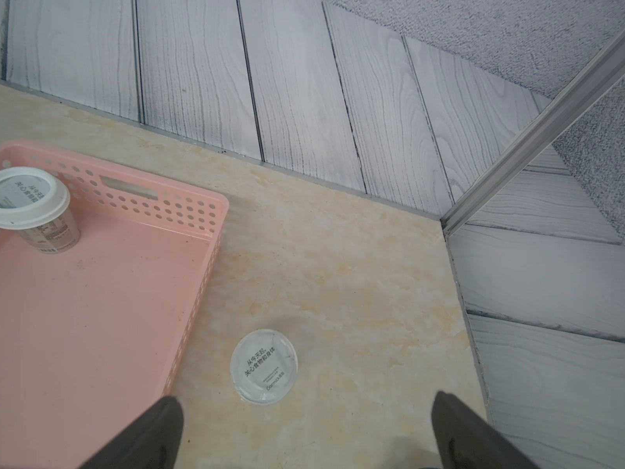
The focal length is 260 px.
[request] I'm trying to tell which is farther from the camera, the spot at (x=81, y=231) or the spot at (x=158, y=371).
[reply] the spot at (x=81, y=231)
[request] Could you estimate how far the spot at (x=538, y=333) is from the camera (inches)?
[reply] roughly 15.8 inches
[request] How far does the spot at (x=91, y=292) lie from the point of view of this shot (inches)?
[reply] roughly 12.0 inches
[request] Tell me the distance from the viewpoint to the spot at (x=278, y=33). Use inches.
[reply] roughly 19.7 inches
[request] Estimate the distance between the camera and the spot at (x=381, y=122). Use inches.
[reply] roughly 20.6 inches
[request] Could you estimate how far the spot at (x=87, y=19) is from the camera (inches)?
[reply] roughly 17.2 inches
